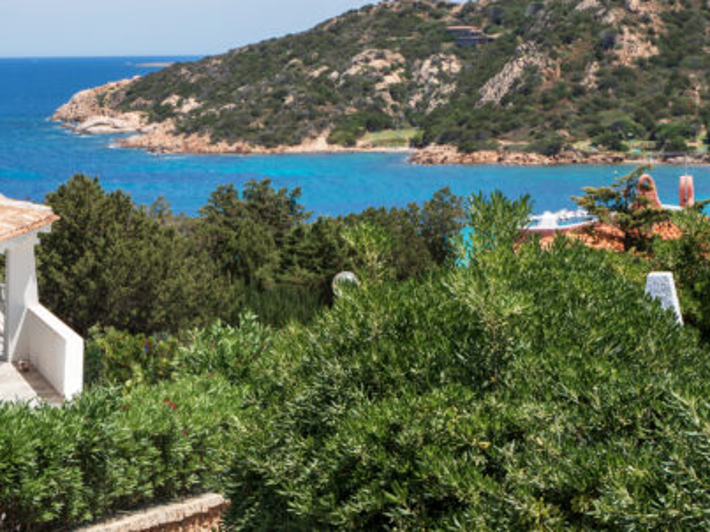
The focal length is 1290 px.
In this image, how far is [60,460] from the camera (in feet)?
43.3

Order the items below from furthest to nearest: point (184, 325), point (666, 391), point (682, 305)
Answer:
point (184, 325)
point (682, 305)
point (666, 391)

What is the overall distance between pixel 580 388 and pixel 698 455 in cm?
117

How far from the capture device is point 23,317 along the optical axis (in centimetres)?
2466

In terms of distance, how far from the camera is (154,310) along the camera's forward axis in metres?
26.2

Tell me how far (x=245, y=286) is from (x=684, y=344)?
80.7 feet

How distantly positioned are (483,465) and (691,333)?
1665mm

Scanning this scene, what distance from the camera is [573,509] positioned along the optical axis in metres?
5.37

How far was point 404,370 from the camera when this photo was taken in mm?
6752

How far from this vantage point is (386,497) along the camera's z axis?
5890mm

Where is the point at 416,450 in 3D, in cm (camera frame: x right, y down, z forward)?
(28, 84, 596)

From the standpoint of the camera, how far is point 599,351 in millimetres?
6575

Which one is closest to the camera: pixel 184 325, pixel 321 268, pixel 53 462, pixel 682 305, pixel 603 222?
pixel 682 305

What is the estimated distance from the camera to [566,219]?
54284 millimetres

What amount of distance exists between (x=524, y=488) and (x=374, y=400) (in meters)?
1.42

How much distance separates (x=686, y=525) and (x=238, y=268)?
27920mm

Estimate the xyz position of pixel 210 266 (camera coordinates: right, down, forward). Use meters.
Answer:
(-3.33, 0.02, 29.60)

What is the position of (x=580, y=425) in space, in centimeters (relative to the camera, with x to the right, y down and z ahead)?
(99, 70, 581)

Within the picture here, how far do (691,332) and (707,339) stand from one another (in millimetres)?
2007

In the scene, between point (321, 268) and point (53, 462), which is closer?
point (53, 462)

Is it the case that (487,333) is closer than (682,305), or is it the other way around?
(487,333)

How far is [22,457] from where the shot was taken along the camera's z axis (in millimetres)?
12716

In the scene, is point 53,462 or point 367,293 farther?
point 53,462
